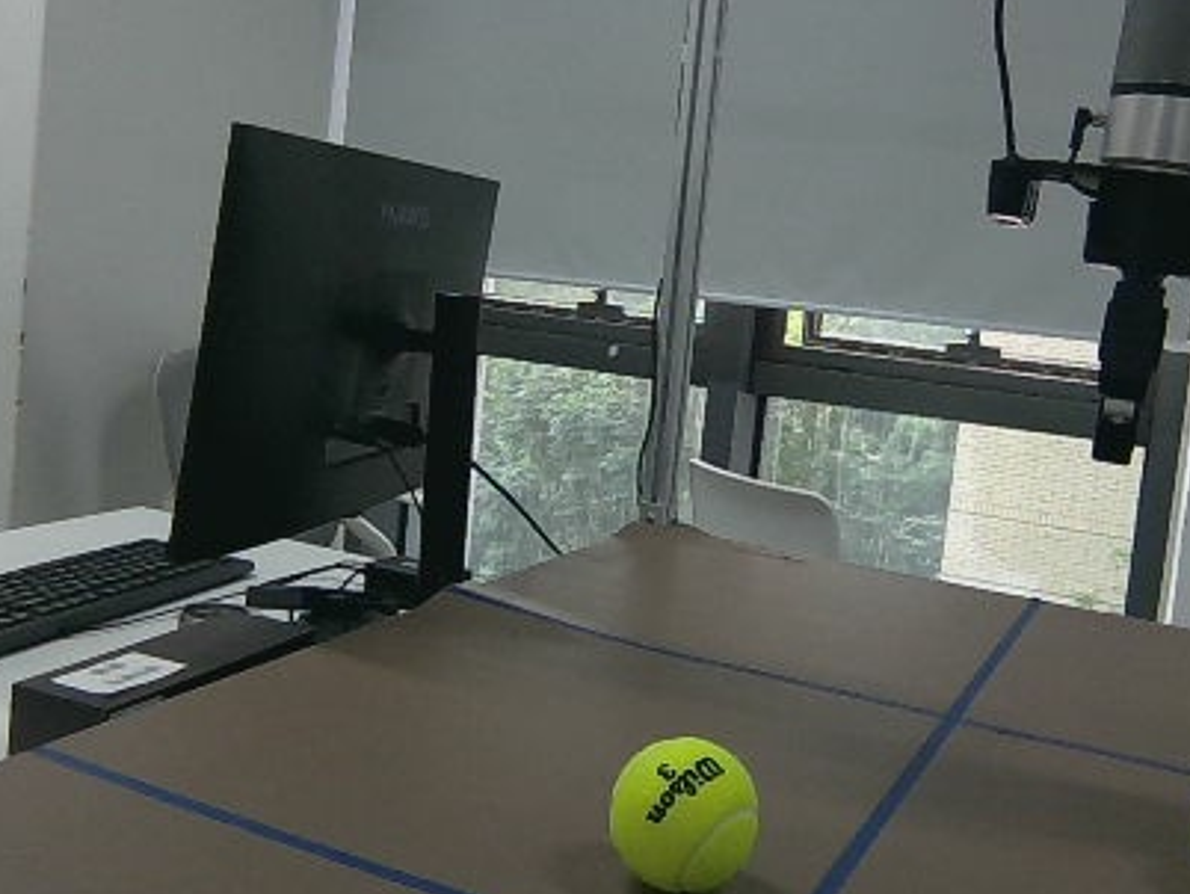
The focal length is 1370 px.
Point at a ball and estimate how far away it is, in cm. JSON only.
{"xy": [685, 806], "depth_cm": 60.6}
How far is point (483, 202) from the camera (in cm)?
141.1
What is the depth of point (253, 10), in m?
2.614
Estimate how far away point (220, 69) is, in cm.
254.8
